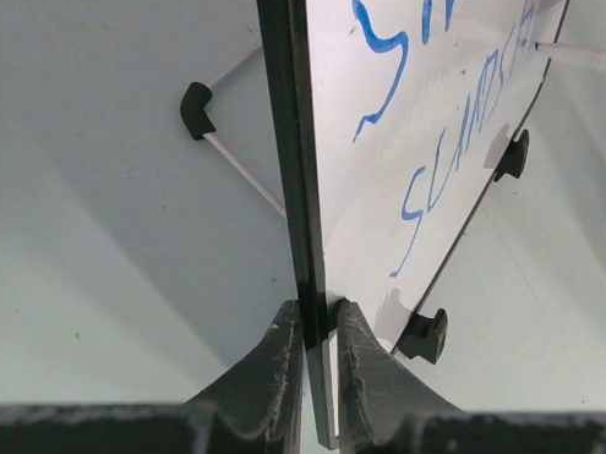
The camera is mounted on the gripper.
> Am I to the right of the whiteboard at pixel (427, 21), meaning I should slide left? Answer in JSON.
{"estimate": false}
> how far forward must the claw go to be level with the whiteboard at pixel (427, 21)
Report lengths in m. Answer in JSON.
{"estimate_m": 0.044}
